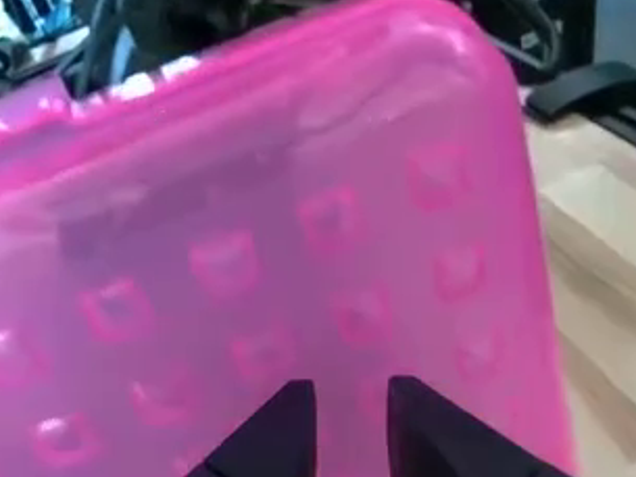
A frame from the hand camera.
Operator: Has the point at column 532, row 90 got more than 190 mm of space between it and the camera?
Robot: yes
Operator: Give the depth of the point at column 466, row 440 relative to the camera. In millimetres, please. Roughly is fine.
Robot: approximately 80 mm
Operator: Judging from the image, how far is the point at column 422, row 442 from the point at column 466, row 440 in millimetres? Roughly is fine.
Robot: approximately 5 mm
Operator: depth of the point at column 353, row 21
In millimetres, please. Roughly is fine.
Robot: approximately 108 mm
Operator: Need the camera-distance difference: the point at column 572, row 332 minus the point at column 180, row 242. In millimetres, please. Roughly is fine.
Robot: approximately 149 mm
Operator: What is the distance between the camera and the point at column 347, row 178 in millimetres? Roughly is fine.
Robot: approximately 111 mm
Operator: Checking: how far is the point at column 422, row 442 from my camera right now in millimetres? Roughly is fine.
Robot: approximately 82 mm
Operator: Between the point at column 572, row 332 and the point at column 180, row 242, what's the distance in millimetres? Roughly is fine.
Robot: approximately 194 mm
